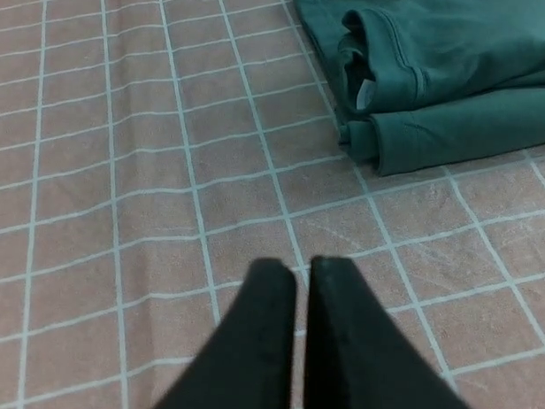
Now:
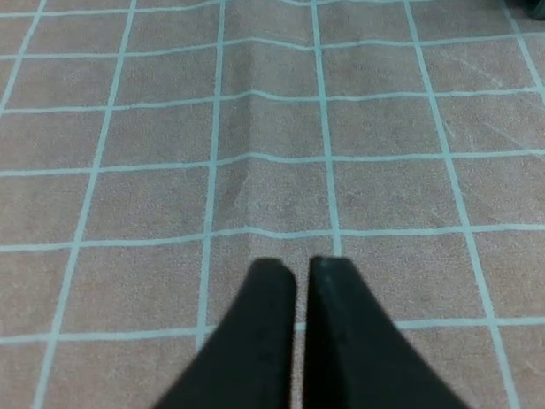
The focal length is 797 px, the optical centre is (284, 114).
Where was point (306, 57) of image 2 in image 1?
[194, 247]
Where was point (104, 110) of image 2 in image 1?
[21, 337]
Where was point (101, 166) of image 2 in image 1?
[25, 398]
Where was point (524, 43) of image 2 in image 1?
[373, 202]
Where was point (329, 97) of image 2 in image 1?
[217, 286]
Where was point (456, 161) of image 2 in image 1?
hidden
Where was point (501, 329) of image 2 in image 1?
out of view
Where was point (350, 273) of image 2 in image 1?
on the gripper
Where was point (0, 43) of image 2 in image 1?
out of view
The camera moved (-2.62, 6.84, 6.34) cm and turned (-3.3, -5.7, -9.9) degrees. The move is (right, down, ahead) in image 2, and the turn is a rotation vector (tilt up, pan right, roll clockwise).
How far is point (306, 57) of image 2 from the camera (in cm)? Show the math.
Same point in image 1: (194, 247)
Lens distortion: small
With the camera's turn undone = (194, 247) rotated by (3.3, 5.7, 9.9) degrees = (256, 189)
Disparity in y = 189 − 57 = 132 px
Pixels from centre = 189 − 114 = 75 px
Depth = (focal length × move down − pixels from centre × move ahead) ÷ disparity = (797 × 6.84 − 75 × 6.34) ÷ 132 = (5451.48 − 475.5) ÷ 132 = 4975.98 ÷ 132 = 37.7 cm
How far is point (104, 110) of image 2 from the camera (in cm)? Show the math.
Same point in image 1: (21, 337)
Lens distortion: small
With the camera's turn undone = (21, 337) rotated by (3.3, 5.7, 9.9) degrees = (80, 243)
Disparity in y = 243 − 110 = 133 px
Pixels from centre = 243 − 114 = 129 px
Depth = (focal length × move down − pixels from centre × move ahead) ÷ disparity = (797 × 6.84 − 129 × 6.34) ÷ 133 = (5451.48 − 817.86) ÷ 133 = 4633.62 ÷ 133 = 34.8 cm
